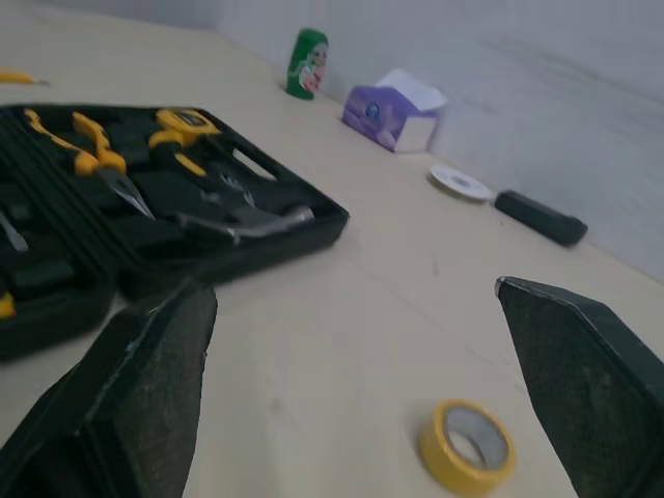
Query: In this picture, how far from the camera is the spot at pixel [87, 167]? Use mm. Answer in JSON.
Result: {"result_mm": 292}
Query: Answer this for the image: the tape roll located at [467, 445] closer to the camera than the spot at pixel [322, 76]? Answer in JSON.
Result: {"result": true}
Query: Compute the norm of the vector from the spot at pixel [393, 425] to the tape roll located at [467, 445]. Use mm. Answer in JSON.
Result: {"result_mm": 40}
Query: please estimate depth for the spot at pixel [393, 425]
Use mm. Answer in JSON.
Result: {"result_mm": 228}
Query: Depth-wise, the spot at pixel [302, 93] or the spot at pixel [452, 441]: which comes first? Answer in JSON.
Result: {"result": "spot at pixel [452, 441]"}
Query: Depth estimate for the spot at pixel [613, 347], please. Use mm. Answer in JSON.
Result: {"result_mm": 64}
